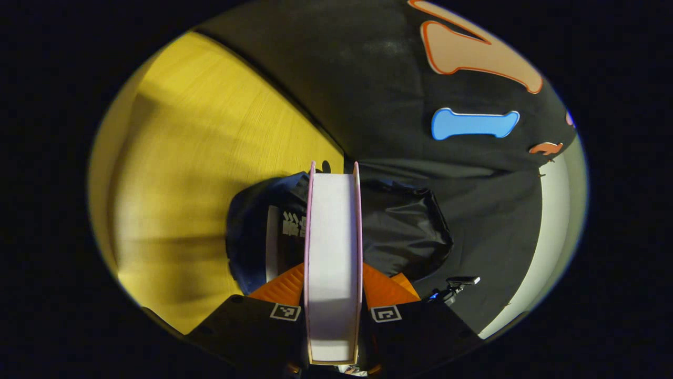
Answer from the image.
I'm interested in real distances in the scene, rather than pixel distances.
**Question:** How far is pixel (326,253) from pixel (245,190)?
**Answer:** 17.9 cm

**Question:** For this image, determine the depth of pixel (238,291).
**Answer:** 19.2 cm

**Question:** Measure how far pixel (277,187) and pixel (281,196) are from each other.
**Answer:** 3.9 cm

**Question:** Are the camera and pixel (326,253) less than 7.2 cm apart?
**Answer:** Nope

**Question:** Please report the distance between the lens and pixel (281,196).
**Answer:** 27.5 cm

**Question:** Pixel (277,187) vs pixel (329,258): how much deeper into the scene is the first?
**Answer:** 13.6 cm

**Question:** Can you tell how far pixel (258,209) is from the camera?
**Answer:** 23.1 cm

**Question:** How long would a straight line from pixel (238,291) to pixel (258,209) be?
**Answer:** 16.3 cm

